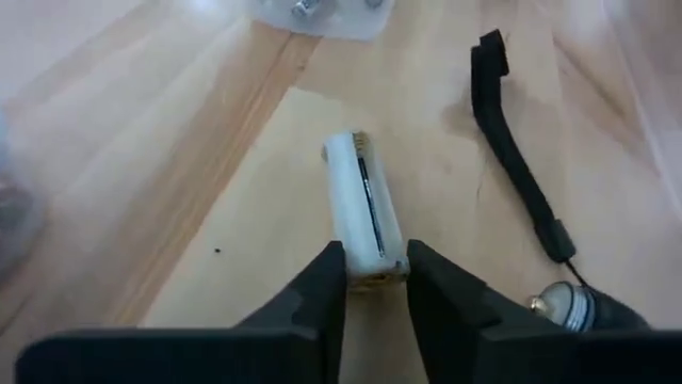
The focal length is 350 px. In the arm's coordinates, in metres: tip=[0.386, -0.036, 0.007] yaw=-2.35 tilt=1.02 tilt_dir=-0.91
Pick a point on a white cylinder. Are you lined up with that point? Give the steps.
White cylinder: at (360, 203)
Spot straight below the gripper: (376, 256)
Offset right in the picture ≈ -0.008 m
Offset up in the picture ≈ 0.012 m
Picture right, in the arm's axes = (cos(yaw), sin(yaw)) = (cos(-2.35), sin(-2.35)) = (-0.703, -0.711)
Picture up, in the arm's axes = (-sin(yaw), cos(yaw)) = (0.711, -0.703)
Move = offset right × picture right + offset up × picture up = -0.008 × (-0.703, -0.711) + 0.012 × (0.711, -0.703) = (0.014, -0.003) m
New position = tip + move = (0.386, -0.036) + (0.014, -0.003) = (0.400, -0.039) m
Length of the move = √(0.014² + (-0.003)²) = 0.014 m
Lined up (within 0.02 m)? 0.014 < 0.02, so yes
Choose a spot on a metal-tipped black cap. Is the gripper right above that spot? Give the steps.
Metal-tipped black cap: at (571, 307)
Spot straight below the gripper: (376, 256)
Offset right in the picture ≈ 0.052 m
Offset up in the picture ≈ -0.017 m
Picture right, in the arm's axes = (cos(yaw), sin(yaw)) = (cos(-2.35), sin(-2.35)) = (-0.703, -0.711)
Picture up, in the arm's axes = (-sin(yaw), cos(yaw)) = (0.711, -0.703)
Move = offset right × picture right + offset up × picture up = 0.052 × (-0.703, -0.711) + (-0.017) × (0.711, -0.703) = (-0.049, -0.025) m
New position = tip + move = (0.386, -0.036) + (-0.049, -0.025) = (0.337, -0.061) m
Length of the move = √((-0.049)² + (-0.025)²) = 0.055 m
Lined up (within 0.02 m)? 0.055 ≥ 0.02, so no
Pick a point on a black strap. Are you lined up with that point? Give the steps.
Black strap: at (512, 149)
Spot straight below the gripper: (376, 256)
Offset right in the picture ≈ 0.064 m
Offset up in the picture ≈ 0.058 m
Picture right, in the arm's axes = (cos(yaw), sin(yaw)) = (cos(-2.35), sin(-2.35)) = (-0.703, -0.711)
Picture up, in the arm's axes = (-sin(yaw), cos(yaw)) = (0.711, -0.703)
Move = offset right × picture right + offset up × picture up = 0.064 × (-0.703, -0.711) + 0.058 × (0.711, -0.703) = (-0.004, -0.086) m
New position = tip + move = (0.386, -0.036) + (-0.004, -0.086) = (0.382, -0.122) m
Length of the move = √((-0.004)² + (-0.086)²) = 0.086 m
Lined up (within 0.02 m)? 0.086 ≥ 0.02, so no
